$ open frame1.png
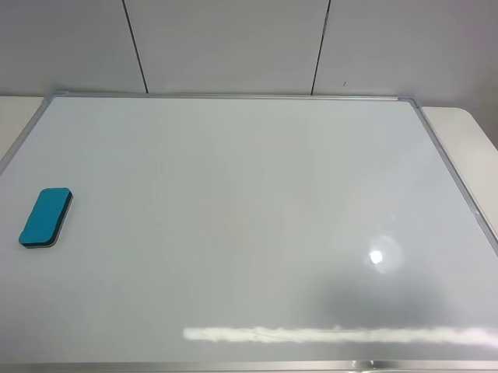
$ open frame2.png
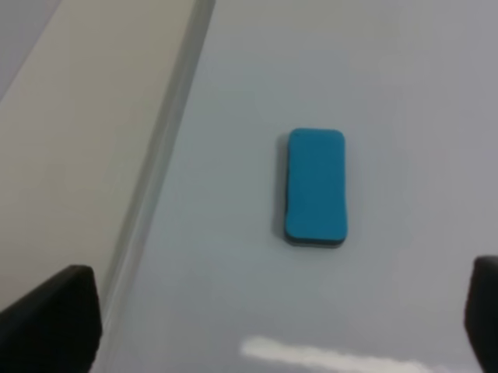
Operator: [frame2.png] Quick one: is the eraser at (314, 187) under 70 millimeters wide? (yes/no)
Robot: Yes.
